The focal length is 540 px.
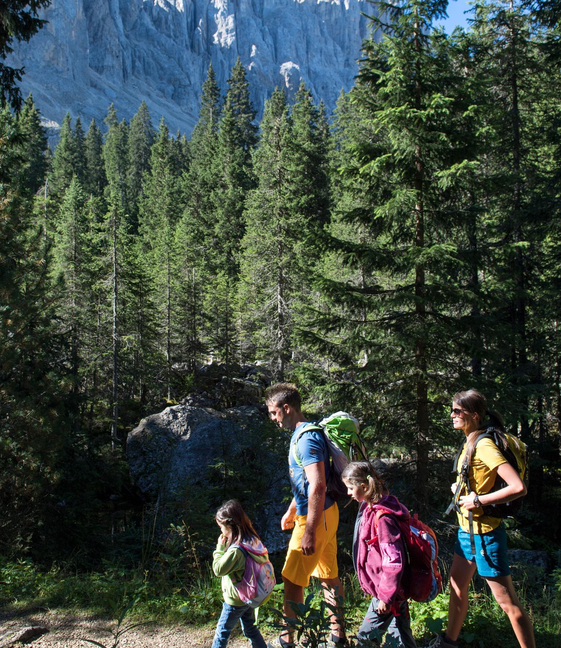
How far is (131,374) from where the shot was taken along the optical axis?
2209 cm

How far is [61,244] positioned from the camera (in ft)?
88.7

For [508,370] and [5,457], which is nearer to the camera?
[5,457]

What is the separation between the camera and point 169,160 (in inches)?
1774

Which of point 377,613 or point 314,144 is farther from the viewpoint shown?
point 314,144

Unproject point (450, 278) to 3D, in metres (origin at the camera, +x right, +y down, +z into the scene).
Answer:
(2.72, -0.74, 8.51)

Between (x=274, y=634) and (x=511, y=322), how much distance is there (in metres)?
13.4

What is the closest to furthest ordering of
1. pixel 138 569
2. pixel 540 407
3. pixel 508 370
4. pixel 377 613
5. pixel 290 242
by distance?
1. pixel 377 613
2. pixel 138 569
3. pixel 508 370
4. pixel 540 407
5. pixel 290 242

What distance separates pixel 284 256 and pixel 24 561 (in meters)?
14.2

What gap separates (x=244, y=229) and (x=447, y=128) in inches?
879

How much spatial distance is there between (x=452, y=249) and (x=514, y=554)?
691 cm

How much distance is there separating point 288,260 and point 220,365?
7292 mm

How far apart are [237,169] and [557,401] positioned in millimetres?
23798

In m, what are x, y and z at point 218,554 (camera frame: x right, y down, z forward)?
(-0.41, 1.55, 3.75)

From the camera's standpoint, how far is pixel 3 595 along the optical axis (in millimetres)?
5170

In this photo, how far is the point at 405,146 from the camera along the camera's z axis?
26.5ft

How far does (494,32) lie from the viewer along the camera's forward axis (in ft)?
47.8

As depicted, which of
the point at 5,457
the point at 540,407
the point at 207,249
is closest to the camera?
the point at 5,457

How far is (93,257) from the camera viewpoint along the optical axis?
944 inches

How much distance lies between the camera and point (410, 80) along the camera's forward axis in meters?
8.23

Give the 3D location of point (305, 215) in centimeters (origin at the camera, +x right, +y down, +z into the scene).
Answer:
(102, -443, 2175)

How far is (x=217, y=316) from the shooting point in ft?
76.0

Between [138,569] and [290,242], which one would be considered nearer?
[138,569]
